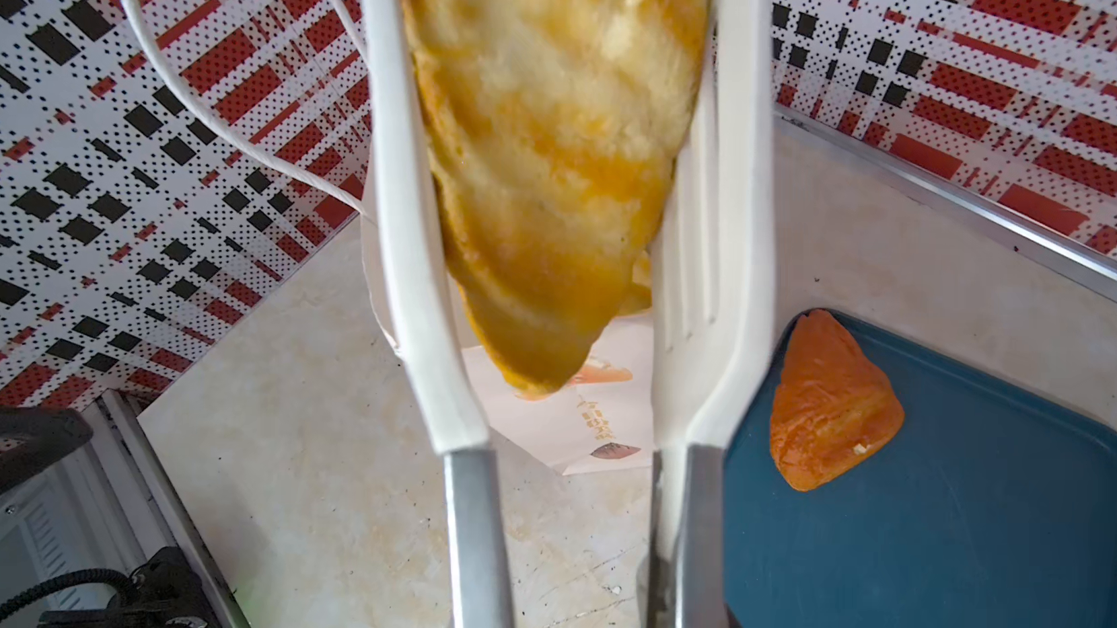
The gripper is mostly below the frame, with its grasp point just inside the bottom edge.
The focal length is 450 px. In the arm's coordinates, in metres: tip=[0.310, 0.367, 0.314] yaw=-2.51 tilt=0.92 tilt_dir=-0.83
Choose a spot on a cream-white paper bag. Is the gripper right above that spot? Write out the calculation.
Cream-white paper bag: pixel (583, 429)
Going straight down, the gripper lands at: (579, 615)
Offset right in the picture ≈ -0.023 m
Offset up in the picture ≈ 0.092 m
Picture right, in the arm's axes = (cos(yaw), sin(yaw)) = (cos(-2.51), sin(-2.51)) = (-0.807, -0.590)
Picture up, in the arm's axes = (-sin(yaw), cos(yaw)) = (0.590, -0.807)
Move = offset right * picture right + offset up * picture up = -0.023 * (-0.807, -0.590) + 0.092 * (0.590, -0.807) = (0.073, -0.061) m
Target = tip + move = (0.310, 0.367) + (0.073, -0.061) = (0.383, 0.306) m
Length of the move = sqrt(0.073^2 + (-0.061)^2) = 0.095 m
Lined up (within 0.02 m)? 0.095 >= 0.02, so no
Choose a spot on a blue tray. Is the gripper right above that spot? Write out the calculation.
Blue tray: pixel (928, 590)
Going straight down, the gripper lands at: (579, 615)
Offset right in the picture ≈ 0.214 m
Offset up in the picture ≈ 0.003 m
Picture right, in the arm's axes = (cos(yaw), sin(yaw)) = (cos(-2.51), sin(-2.51)) = (-0.807, -0.590)
Picture up, in the arm's axes = (-sin(yaw), cos(yaw)) = (0.590, -0.807)
Move = offset right * picture right + offset up * picture up = 0.214 * (-0.807, -0.590) + 0.003 * (0.590, -0.807) = (-0.171, -0.129) m
Target = tip + move = (0.310, 0.367) + (-0.171, -0.129) = (0.139, 0.238) m
Length of the move = sqrt((-0.171)^2 + (-0.129)^2) = 0.214 m
Lined up (within 0.02 m)? 0.214 >= 0.02, so no
